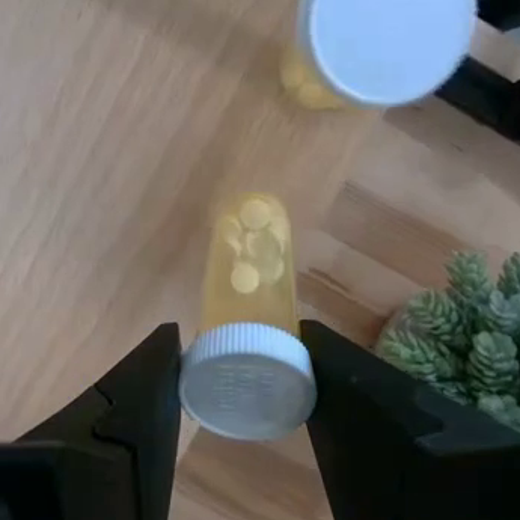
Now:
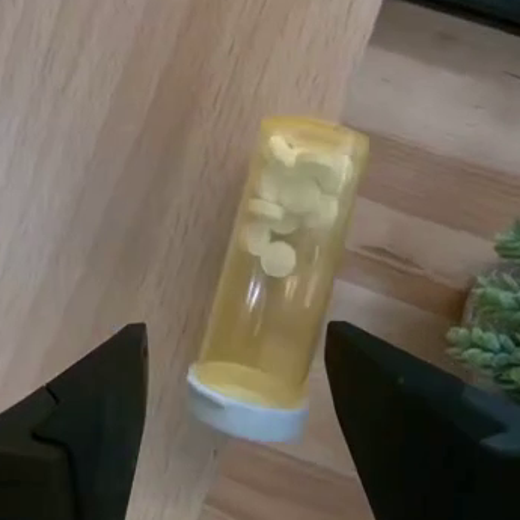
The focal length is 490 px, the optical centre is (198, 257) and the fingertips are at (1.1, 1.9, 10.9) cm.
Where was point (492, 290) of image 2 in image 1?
[397, 344]
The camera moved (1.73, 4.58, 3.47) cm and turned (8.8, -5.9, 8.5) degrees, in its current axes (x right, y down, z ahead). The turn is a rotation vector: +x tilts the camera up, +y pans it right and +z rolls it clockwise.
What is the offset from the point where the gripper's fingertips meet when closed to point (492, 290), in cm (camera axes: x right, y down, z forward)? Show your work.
In image 1: (397, 344)
Lens distortion: small
With the camera's turn undone = (397, 344) rotated by (-8.8, 5.9, -8.5) degrees = (485, 393)
Shift in y = 393 - 290 = 103 px
Pixels from centre = 393 - 257 = 136 px
Depth = (focal length · move down - pixels from centre · move ahead) / shift = (490 · 4.58 - 136 · 3.47) / 103 = (2244.2 - 471.92) / 103 = 1772.28 / 103 = 17.2 cm
Right of the camera = (x - centre x) · depth / focal length = (492 - 198) · 17.2 / 490 = 10.3 cm
Down from the camera = (y - centre y) · depth / focal length = (290 - 257) · 17.2 / 490 = 1.2 cm
From the fingertips = (right, down, depth) - fingertips = (10.3, 1.2, 17.2) - (1.1, 1.9, 10.9) = (9.2, -0.7, 6.3) cm
Between the fingers? no
